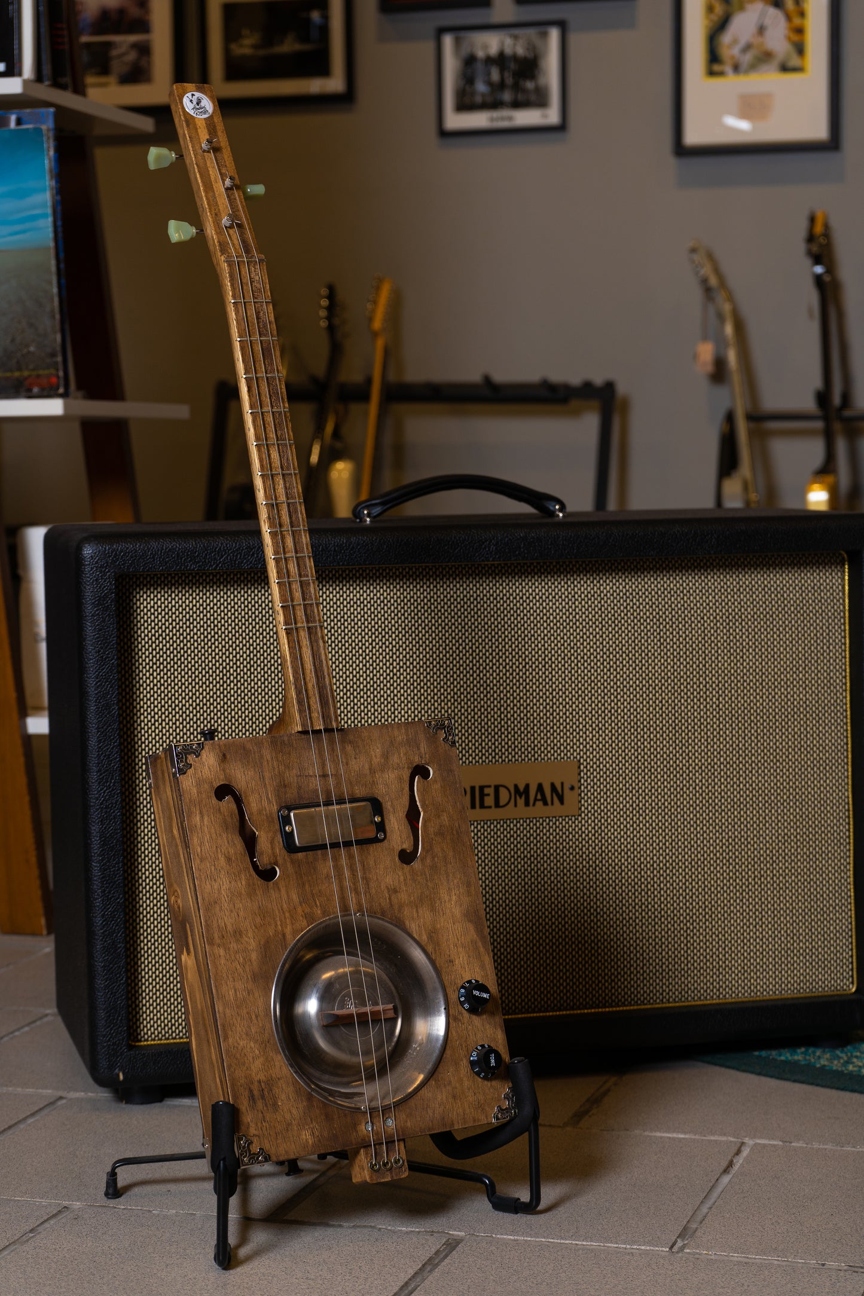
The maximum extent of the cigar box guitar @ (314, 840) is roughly 0.90 meters.
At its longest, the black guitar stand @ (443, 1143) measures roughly 0.36 meters.
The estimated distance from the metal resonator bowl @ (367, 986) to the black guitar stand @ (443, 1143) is 0.17 meters.
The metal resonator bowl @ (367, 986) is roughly 0.16 meters across.
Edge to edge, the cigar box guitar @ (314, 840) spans 0.24 meters.
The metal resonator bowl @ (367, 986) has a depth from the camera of 1.78 meters.
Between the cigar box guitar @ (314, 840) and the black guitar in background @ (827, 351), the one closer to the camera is the cigar box guitar.
